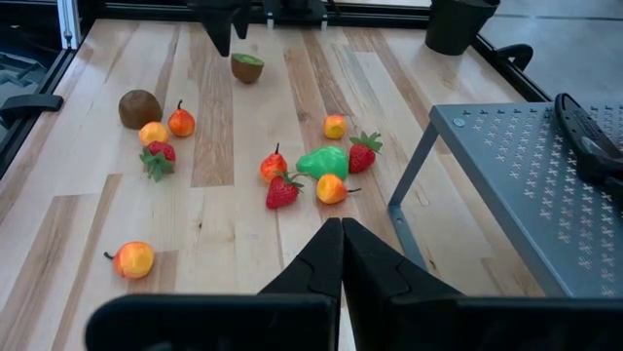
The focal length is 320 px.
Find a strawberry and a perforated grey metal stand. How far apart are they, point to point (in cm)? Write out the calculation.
Strawberry: at (366, 146), depth ≈ 37.6 cm
Perforated grey metal stand: at (559, 217), depth ≈ 18.9 cm
Gap in the image plane ≈ 10.4 cm
Depth gap = 37.6 - 18.9 = 18.7 cm
Distance = √(gap in the image plane² + depth gap²) = √(10.4² + 18.7²) = 21.4 cm
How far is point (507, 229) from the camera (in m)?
0.188
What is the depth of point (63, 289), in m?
0.258
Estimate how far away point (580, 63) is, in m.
2.701
